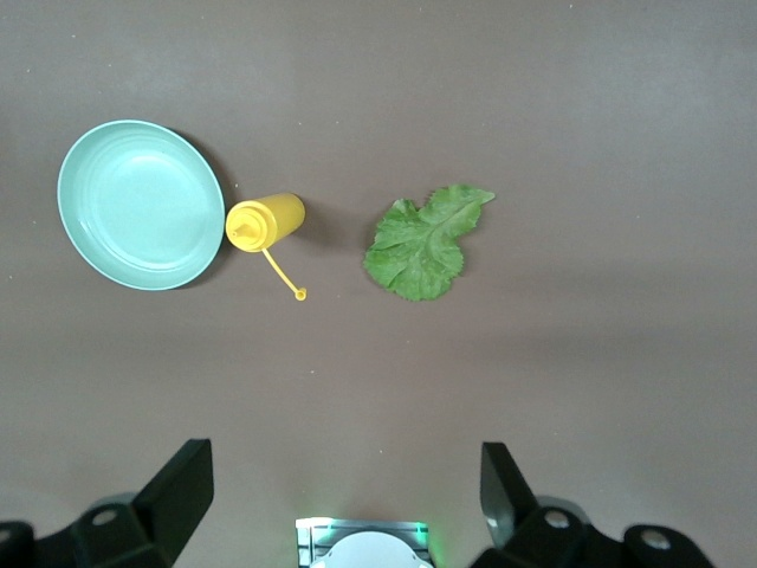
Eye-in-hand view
Taking horizontal pixel position as a number rising toward the right, does the lettuce leaf score lower than the yellow squeeze bottle at (265, 223)?
Answer: no
If the image is cropped to the columns between its left edge and the lettuce leaf's center, is the yellow squeeze bottle at (265, 223)'s center inside the crop?
Answer: yes
